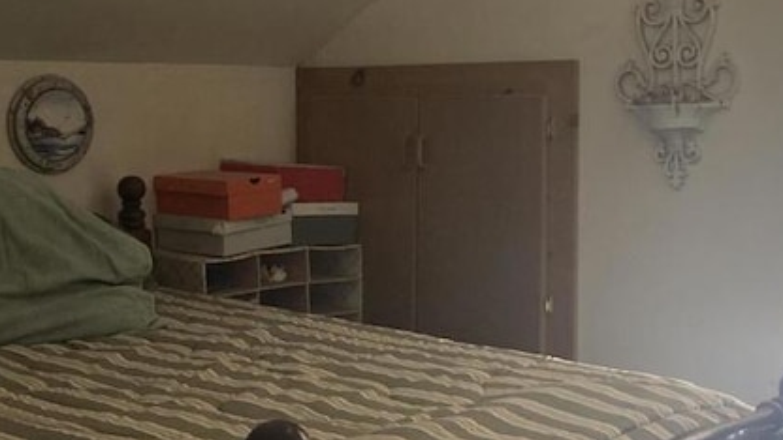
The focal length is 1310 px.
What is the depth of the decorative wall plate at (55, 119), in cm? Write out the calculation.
Endpoints: (50, 73), (50, 176)
Real size ~ 28.9 cm
Apparent size = 176 - 73 = 103 px
Depth = focal length * real size / apparent size = 1310 * 28.9 / 103 = 367.6 cm
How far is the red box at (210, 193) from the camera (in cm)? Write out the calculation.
Endpoints: (153, 195), (282, 195)
Real size ~ 36.8 cm
Apparent size = 282 - 153 = 129 px
Depth = focal length * real size / apparent size = 1310 * 36.8 / 129 = 373.7 cm
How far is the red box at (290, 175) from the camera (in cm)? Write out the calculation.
Endpoints: (220, 169), (346, 178)
Real size ~ 39.1 cm
Apparent size = sqrt((346 - 220)**2 + (178 - 169)**2) = 126 px
Depth = focal length * real size / apparent size = 1310 * 39.1 / 126 = 406.5 cm
